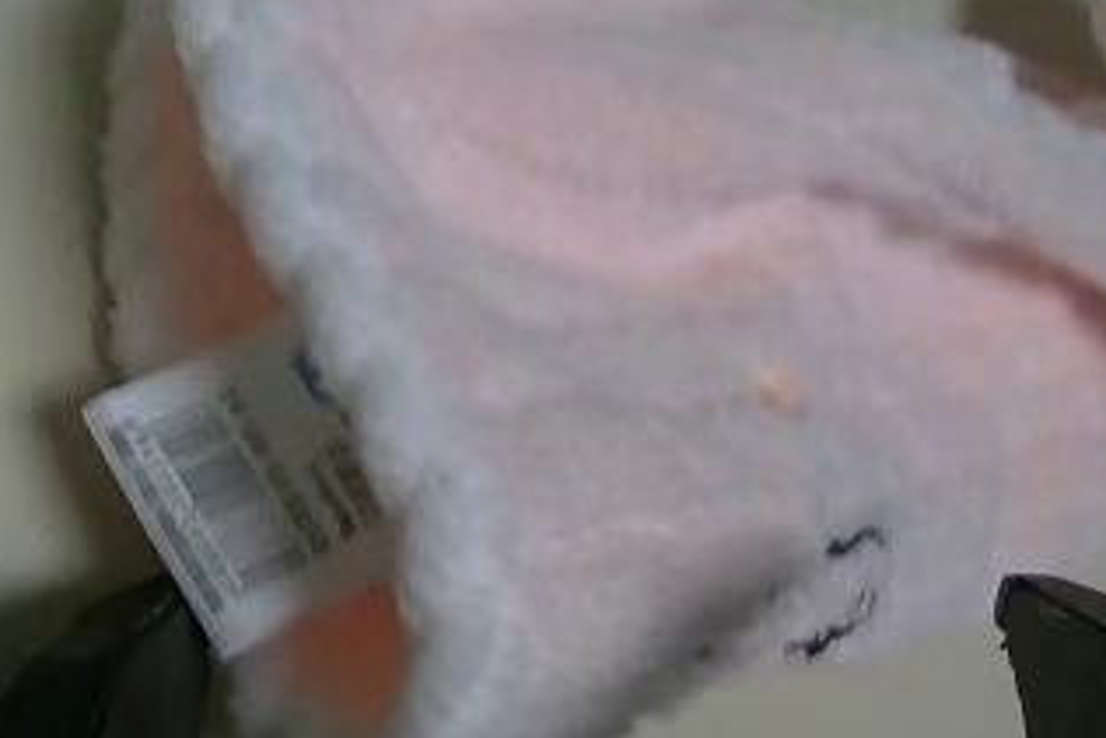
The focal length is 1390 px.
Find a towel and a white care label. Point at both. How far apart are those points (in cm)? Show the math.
Towel: pixel (523, 155), depth ≈ 14.6 cm
White care label: pixel (225, 449), depth ≈ 11.7 cm
Gap in the image plane ≈ 4.1 cm
Depth gap = 14.6 − 11.7 = 2.9 cm
Straight-line distance = √(gap in the image plane² + depth gap²) = √(4.1² + 2.9²) = 5.0 cm
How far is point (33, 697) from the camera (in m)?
0.093
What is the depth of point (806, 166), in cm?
17.1
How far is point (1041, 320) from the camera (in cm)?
22.8
